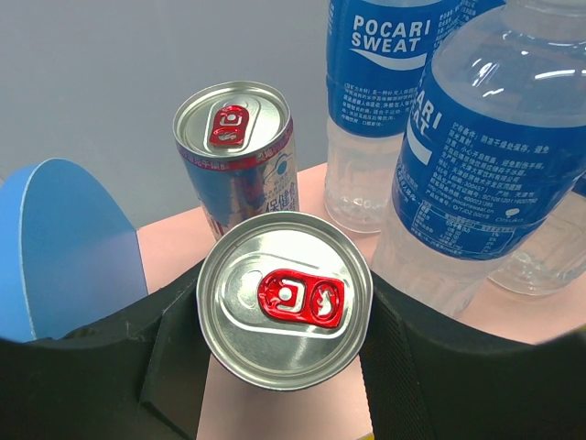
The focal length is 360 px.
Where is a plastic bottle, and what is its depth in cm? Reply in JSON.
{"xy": [550, 260], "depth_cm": 20.6}
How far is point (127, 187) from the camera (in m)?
0.70
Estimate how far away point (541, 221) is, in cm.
13.2
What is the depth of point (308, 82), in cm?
56.4
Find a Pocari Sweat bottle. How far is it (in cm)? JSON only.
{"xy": [493, 151], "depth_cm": 10.7}
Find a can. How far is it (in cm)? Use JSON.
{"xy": [284, 295], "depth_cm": 10.4}
